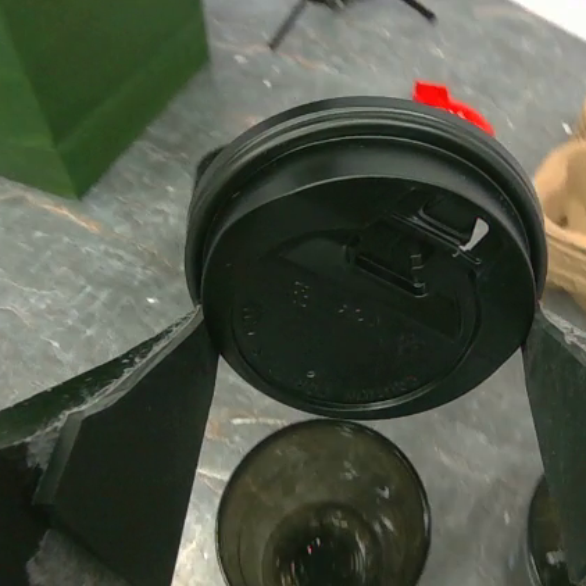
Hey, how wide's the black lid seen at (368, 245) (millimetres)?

roughly 80 millimetres

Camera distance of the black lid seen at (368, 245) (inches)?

The depth is 4.9 inches.

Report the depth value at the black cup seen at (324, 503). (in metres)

0.253 metres or so.

